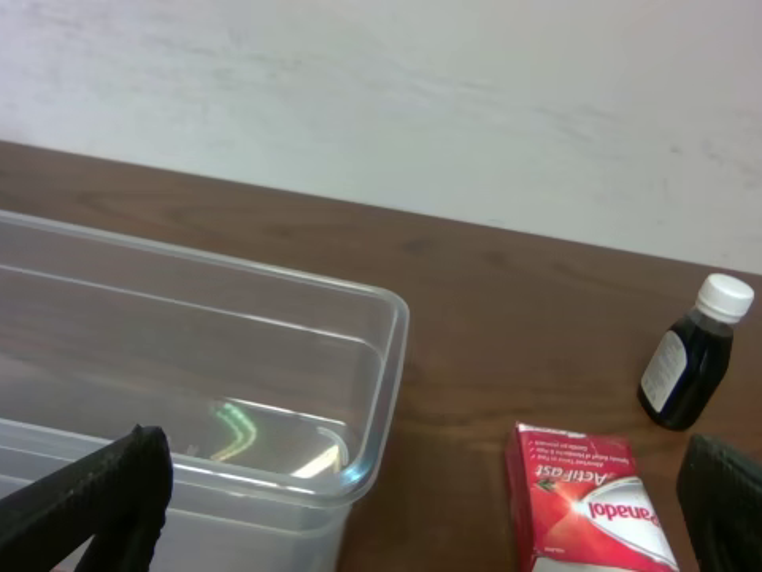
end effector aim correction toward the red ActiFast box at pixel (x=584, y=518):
right 7.7 cm, then down 13.5 cm
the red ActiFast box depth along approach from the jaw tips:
10.7 cm
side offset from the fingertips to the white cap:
right 19.1 cm
